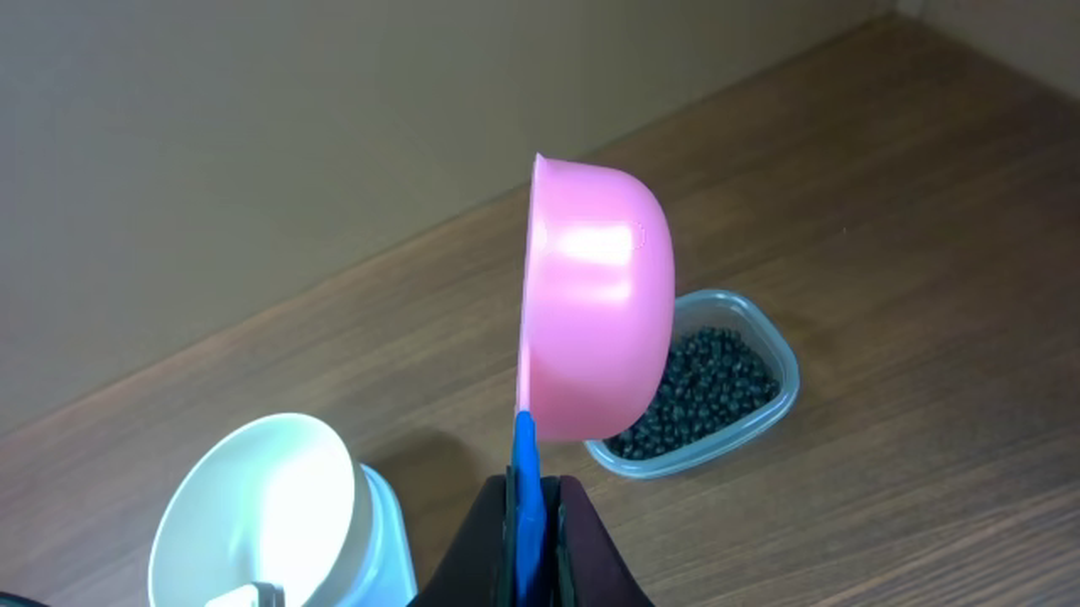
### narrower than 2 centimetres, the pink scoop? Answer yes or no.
no

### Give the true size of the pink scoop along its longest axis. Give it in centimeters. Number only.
5.9

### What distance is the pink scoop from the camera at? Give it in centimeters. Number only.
10.7

